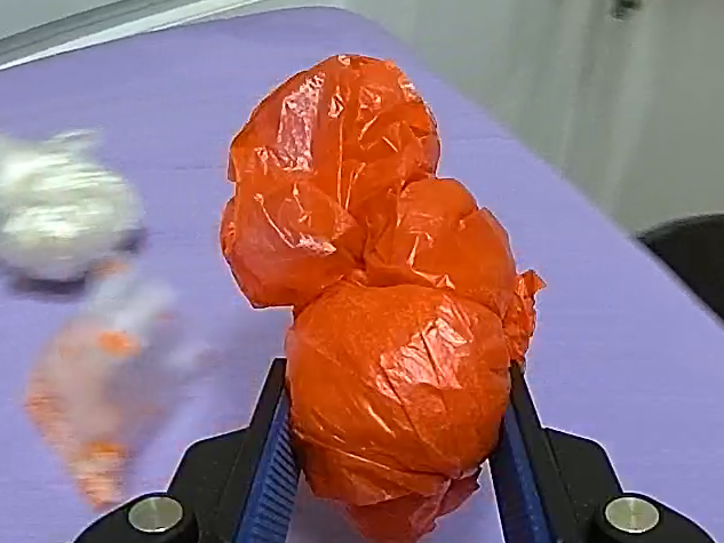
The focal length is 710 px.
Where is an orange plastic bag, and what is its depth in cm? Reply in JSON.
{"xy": [411, 303], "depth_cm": 11.0}
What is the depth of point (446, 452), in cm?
10.0
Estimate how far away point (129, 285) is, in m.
0.19
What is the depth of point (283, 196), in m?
0.12
